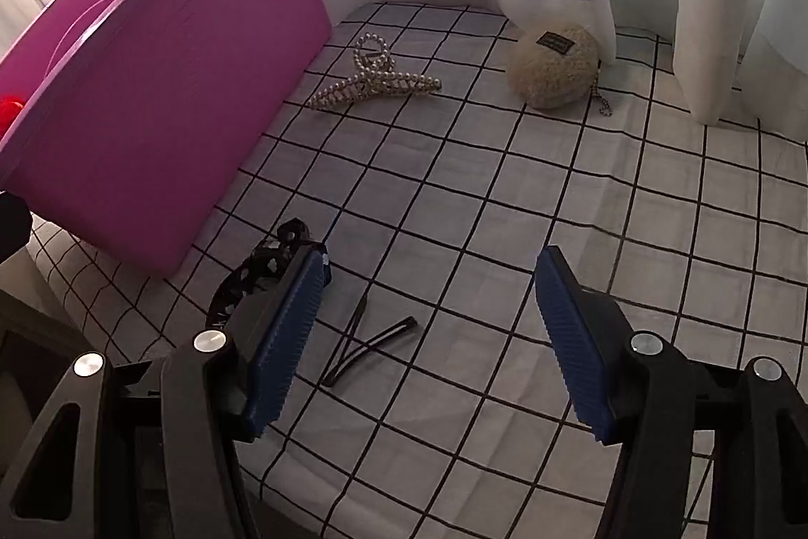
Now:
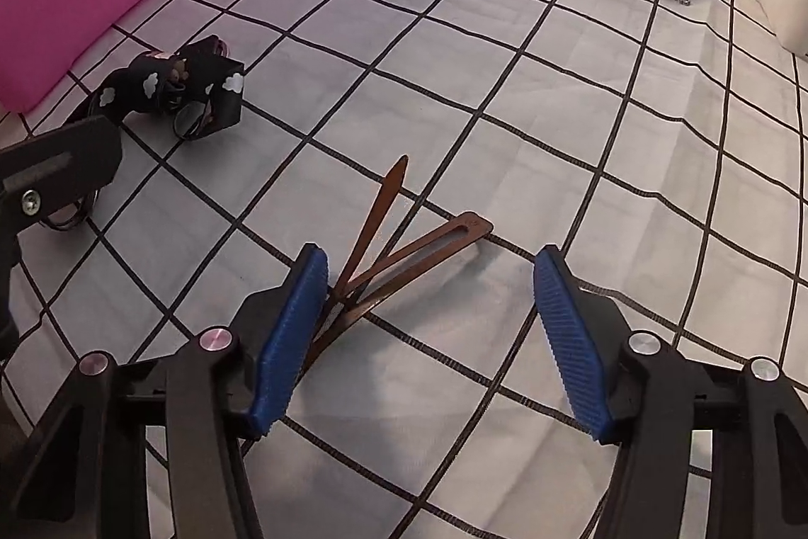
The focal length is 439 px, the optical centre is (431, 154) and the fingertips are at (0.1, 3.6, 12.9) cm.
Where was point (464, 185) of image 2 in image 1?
[459, 294]
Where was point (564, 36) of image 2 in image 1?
[513, 179]
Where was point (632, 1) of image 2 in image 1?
[564, 129]
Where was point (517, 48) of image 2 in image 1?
[484, 197]
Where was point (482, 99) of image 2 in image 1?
[465, 240]
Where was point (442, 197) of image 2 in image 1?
[448, 303]
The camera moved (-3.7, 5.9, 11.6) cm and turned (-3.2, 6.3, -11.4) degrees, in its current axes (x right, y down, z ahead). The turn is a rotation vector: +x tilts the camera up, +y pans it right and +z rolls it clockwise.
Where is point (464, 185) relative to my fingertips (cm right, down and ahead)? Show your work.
In image 1: (459, 294)
Lens distortion: too large to triangulate
Depth ≈ 14.0 cm
Right of the camera = (x - centre x) · depth / focal length = (464 - 431) · 14.0 / 439 = 1.1 cm
Down from the camera = (y - centre y) · depth / focal length = (185 - 154) · 14.0 / 439 = 1.0 cm
Offset = (right, down, depth) - fingertips = (1.1, 1.0, 14.0) - (0.1, 3.6, 12.9) = (1.0, -2.6, 1.1) cm
Between the fingers? no
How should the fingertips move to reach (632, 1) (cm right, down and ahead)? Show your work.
In image 1: (564, 129)
Lens distortion: too large to triangulate
Depth ≈ 19.8 cm
Right of the camera ≈ 10.3 cm
Down from the camera ≈ -7.8 cm
Offset = (right, down, depth) - fingertips = (10.3, -7.8, 19.8) - (0.1, 3.6, 12.9) = (10.2, -11.4, 6.9) cm
Between the fingers? no
